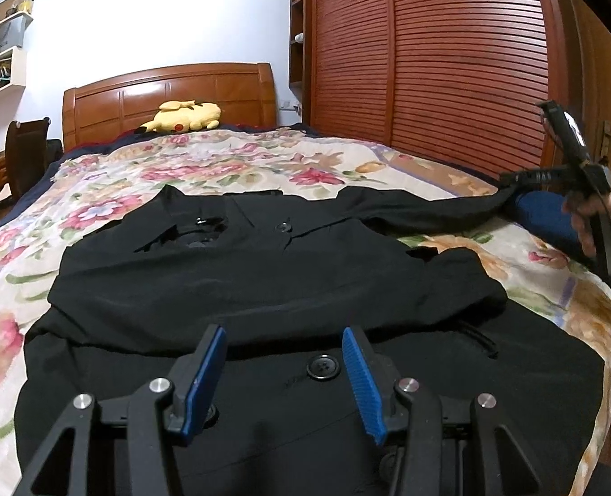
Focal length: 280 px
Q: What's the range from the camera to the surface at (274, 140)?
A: 130.6 cm
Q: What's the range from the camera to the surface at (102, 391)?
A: 14.5 cm
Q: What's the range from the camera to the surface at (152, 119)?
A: 139.7 cm
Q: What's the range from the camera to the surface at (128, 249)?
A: 32.4 cm
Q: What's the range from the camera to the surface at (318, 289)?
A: 27.6 cm
